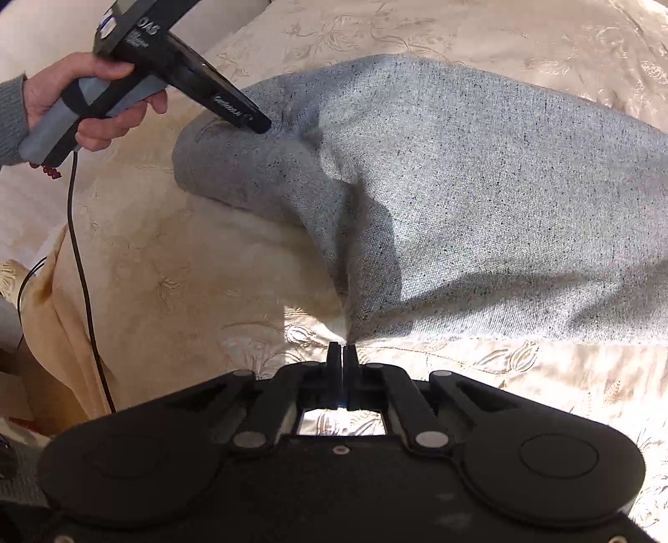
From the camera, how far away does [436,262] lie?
0.155 meters

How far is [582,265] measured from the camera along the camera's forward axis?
144 millimetres

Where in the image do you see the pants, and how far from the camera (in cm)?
(479, 201), 16.7 cm

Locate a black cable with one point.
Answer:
[80, 266]

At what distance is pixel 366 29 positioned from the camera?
321 millimetres

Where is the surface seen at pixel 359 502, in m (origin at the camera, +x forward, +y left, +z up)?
(0.042, -0.003, -0.037)

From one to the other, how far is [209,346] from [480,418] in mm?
200

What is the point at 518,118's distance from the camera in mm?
178

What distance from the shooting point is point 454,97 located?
193 millimetres

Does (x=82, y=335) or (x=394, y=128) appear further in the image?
(x=82, y=335)

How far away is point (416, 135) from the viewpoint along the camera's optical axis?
19.2cm

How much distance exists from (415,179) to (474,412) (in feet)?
0.482

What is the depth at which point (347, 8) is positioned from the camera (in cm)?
37.8

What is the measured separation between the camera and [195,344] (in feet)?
0.719

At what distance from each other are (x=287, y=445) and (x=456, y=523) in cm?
3.6

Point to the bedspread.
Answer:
[176,266]

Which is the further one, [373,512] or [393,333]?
[393,333]

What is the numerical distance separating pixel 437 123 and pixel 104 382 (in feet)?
1.339

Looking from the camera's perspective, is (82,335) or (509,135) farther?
(82,335)

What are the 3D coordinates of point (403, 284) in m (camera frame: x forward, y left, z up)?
(0.157, -0.030, -0.002)
